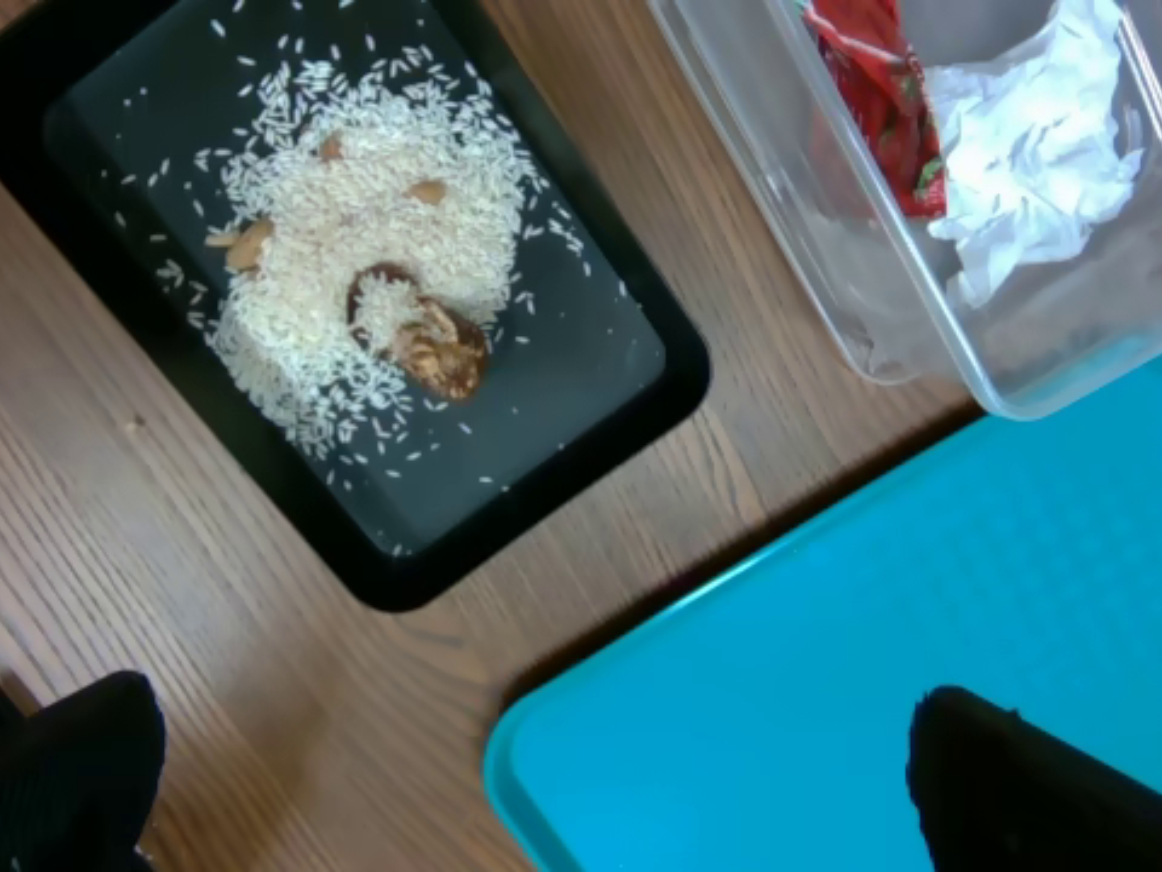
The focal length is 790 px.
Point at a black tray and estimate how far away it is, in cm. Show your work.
Location: (98, 93)
Edges: (167, 374), (522, 73)
Span in pixels = √((522 − 167)² + (374 − 73)²) = 465 px
Actual span ≈ 19.9 cm
Distance = focal length × actual span / span in pixels = 790 × 19.9 / 465 = 33.8 cm
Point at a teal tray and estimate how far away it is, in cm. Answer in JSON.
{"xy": [1056, 570], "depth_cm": 40.6}
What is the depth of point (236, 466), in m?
0.361
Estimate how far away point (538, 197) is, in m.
0.344
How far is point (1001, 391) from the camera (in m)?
0.284
